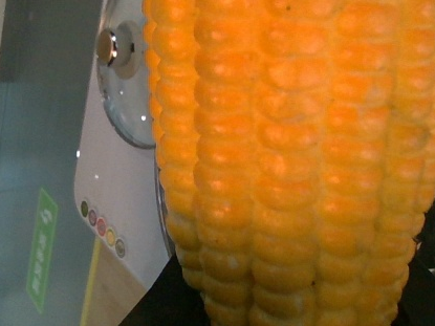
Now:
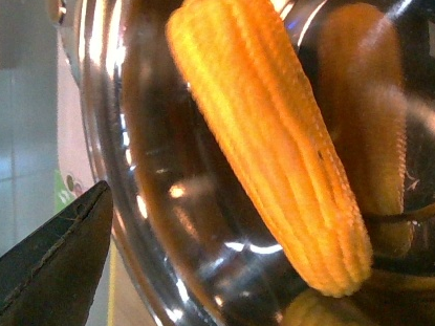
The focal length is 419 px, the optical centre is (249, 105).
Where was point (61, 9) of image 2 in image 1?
[112, 53]
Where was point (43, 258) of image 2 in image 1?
on the gripper
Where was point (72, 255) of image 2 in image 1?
on the gripper
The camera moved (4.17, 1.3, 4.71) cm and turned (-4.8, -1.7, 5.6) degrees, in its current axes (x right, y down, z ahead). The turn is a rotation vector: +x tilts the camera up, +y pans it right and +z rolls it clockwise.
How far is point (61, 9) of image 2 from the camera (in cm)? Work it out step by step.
Match in image 1: (112, 53)
Lens distortion: small
Without the rotation = (112, 53) rotated by (4.8, 1.7, -5.6) degrees = (118, 31)
Parallax in x = 118 - 61 = 57 px
Pixels from centre = 118 - 249 = -131 px
Depth = (focal length * move right - pixels from centre * move ahead) / parallax = (419 * 4.17 - (-131) * 4.71) / 57 = (1747.23 - (-617.01)) / 57 = 2364.24 / 57 = 41.5 cm
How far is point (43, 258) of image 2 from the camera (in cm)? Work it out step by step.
Match in image 1: it moves with the camera, so can't triangulate
Depth ≈ 7.4 cm
